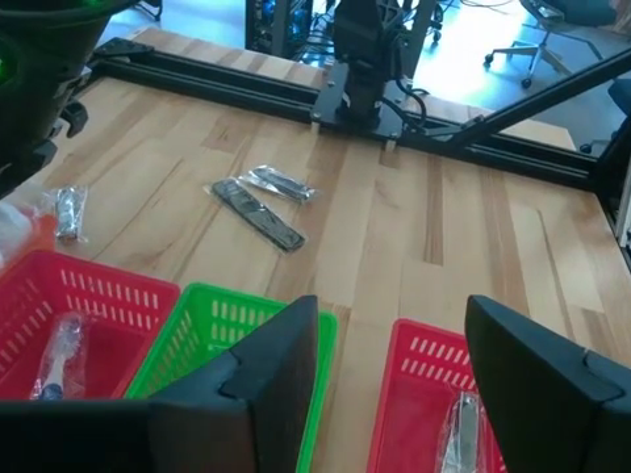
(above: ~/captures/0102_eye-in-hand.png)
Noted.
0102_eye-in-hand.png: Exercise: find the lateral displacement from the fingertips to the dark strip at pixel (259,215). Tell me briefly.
Roughly 118 millimeters to the left.
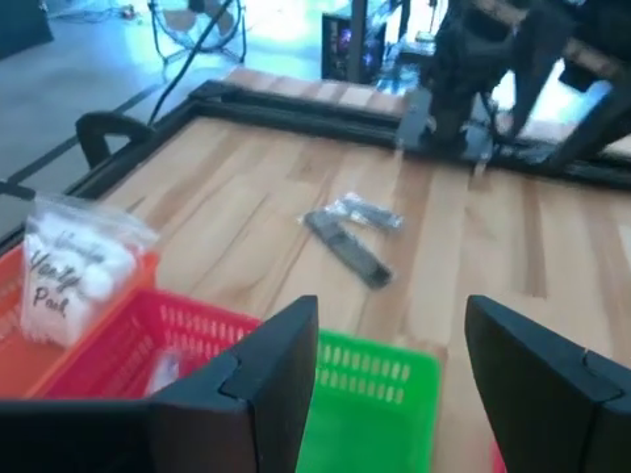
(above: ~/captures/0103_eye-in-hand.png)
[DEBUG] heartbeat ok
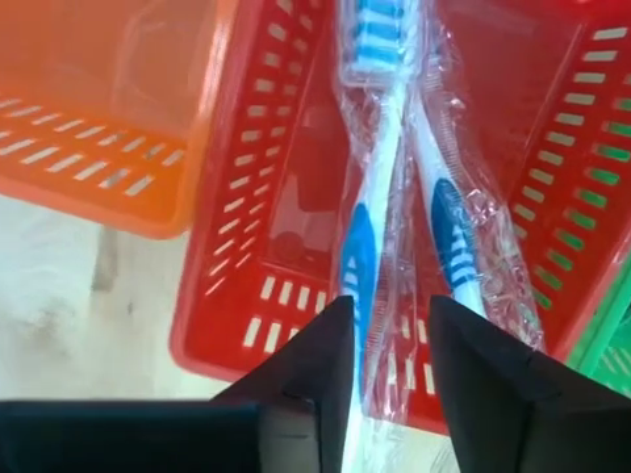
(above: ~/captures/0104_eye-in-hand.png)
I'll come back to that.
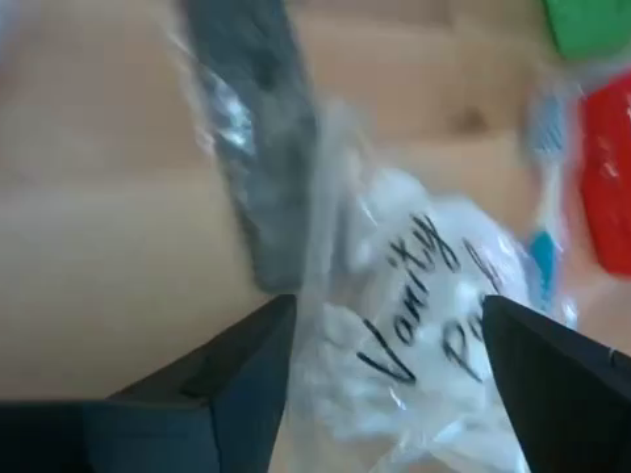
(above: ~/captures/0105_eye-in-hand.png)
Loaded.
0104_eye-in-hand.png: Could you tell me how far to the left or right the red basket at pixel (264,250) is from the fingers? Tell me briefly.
Maybe 47 millimeters to the left.
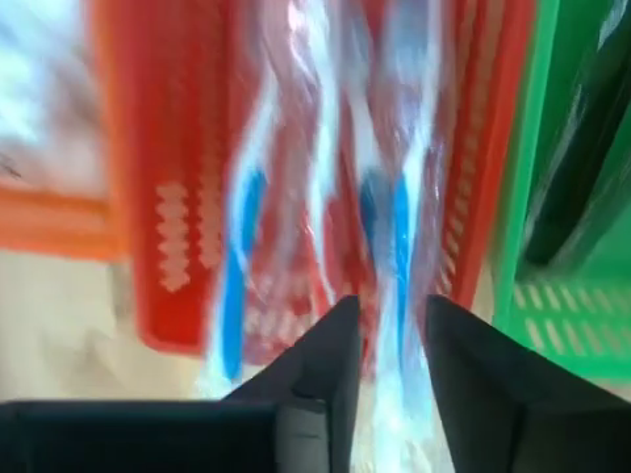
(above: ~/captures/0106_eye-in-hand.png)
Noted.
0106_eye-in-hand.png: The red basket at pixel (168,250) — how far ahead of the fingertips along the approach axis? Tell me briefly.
Approx. 44 millimeters.
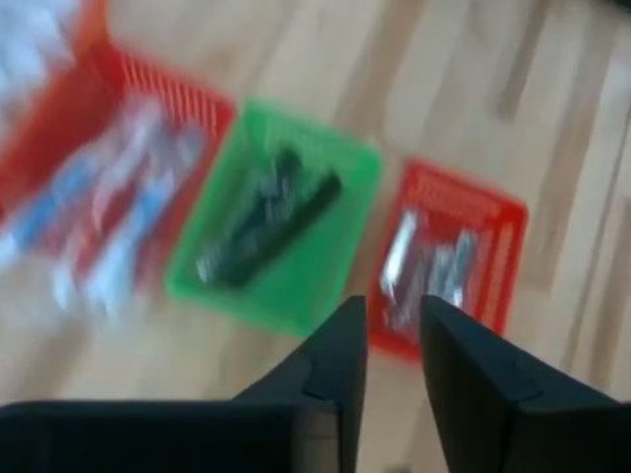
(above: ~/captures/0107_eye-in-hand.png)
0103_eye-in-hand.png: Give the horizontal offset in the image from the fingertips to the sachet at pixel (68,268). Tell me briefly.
Approximately 223 millimeters to the left.
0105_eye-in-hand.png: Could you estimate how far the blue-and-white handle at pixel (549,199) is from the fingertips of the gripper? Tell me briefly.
Around 126 millimeters to the blue-and-white handle at pixel (549,199).
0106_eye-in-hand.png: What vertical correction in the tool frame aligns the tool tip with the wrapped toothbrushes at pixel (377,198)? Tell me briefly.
Approximately 21 millimeters up.
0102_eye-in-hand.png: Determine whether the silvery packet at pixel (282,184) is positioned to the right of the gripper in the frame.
No
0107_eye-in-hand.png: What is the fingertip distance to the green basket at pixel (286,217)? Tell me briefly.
roughly 252 millimeters
